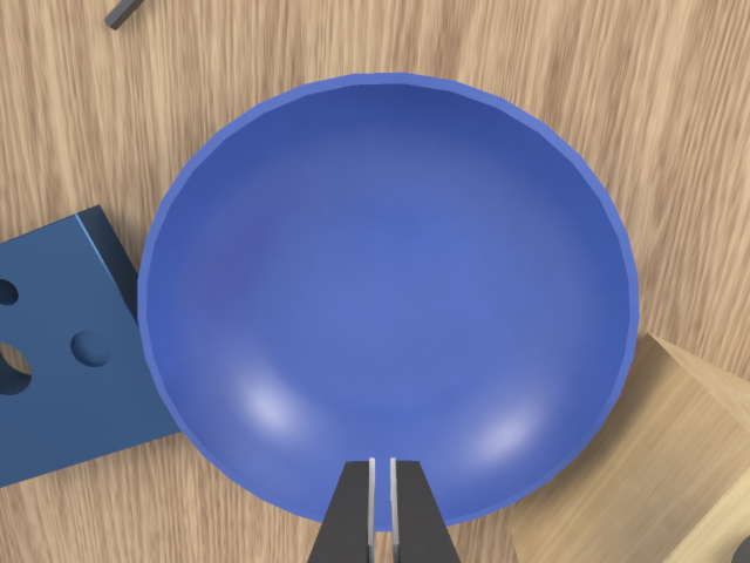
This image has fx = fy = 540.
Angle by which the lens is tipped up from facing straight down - 20°
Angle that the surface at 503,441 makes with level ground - 45°
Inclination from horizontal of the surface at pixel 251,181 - 44°
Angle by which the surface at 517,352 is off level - 30°
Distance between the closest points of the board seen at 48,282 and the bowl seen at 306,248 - 0.7in
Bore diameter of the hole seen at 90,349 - 0.6in
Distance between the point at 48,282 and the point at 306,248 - 3.8in
